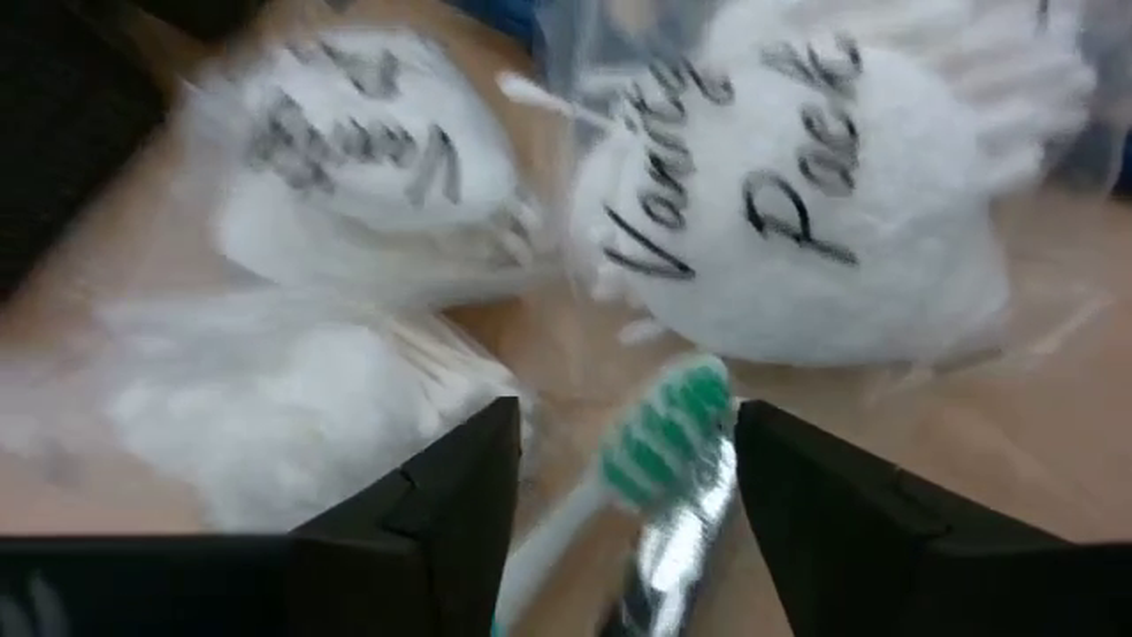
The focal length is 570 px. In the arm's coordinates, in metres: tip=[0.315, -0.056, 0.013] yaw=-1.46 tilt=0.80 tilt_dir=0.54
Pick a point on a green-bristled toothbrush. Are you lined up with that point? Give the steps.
Green-bristled toothbrush: pixel (669, 434)
Spot straight below the gripper: (636, 423)
Error right in the image ≈ 0.007 m
Error up in the image ≈ -0.003 m
Image right, in the arm's axes = (cos(yaw), sin(yaw)) = (cos(-1.46), sin(-1.46)) = (0.111, -0.994)
Image up, in the arm's axes = (-sin(yaw), cos(yaw)) = (0.994, 0.111)
Move = error right × image right + error up × image up = 0.007 × (0.111, -0.994) + (-0.003) × (0.994, 0.111) = (-0.002, -0.007) m
New position = tip + move = (0.315, -0.056) + (-0.002, -0.007) = (0.313, -0.063) m
Length of the move = √((-0.002)² + (-0.007)²) = 0.007 m
Lined up (within 0.02 m)? 0.007 < 0.02, so yes
